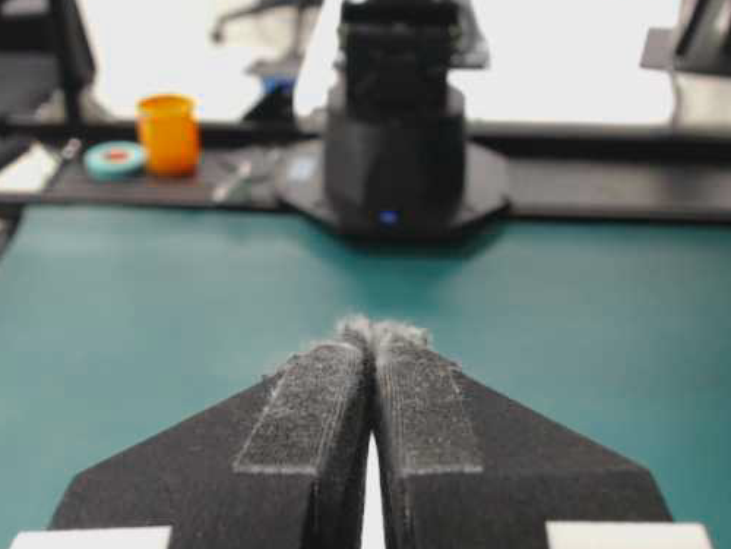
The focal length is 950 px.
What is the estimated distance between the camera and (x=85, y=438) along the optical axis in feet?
1.89

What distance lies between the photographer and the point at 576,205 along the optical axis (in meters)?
0.83

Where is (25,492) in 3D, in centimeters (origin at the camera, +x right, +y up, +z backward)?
(-19.2, -12.3, -53.6)

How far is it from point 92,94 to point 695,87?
2.326ft

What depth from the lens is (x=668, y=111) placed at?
102.7 centimetres

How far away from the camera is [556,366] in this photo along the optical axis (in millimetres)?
634

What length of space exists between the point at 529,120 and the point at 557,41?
280 mm

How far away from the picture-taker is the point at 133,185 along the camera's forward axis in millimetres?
887

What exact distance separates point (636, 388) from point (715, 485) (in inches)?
3.73

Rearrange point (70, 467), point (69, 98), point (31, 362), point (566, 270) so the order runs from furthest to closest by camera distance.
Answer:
point (69, 98)
point (566, 270)
point (31, 362)
point (70, 467)

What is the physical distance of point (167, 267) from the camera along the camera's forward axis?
0.76 m

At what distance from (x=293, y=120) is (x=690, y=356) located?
50.7 cm

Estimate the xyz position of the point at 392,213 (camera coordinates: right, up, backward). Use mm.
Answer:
(22, 50, -775)

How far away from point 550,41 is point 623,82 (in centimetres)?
16.0

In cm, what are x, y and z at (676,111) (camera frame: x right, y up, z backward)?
(34.1, 17.8, -104.5)

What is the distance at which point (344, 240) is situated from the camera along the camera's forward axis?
796 mm

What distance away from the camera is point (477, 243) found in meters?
0.79

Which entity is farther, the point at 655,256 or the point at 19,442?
the point at 655,256

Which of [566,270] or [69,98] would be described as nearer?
[566,270]

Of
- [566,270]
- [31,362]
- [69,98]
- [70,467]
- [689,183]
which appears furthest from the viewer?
[69,98]

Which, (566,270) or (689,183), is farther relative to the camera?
(689,183)

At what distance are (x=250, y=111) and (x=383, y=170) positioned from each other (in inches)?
11.75

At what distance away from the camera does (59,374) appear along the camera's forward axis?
2.079 ft
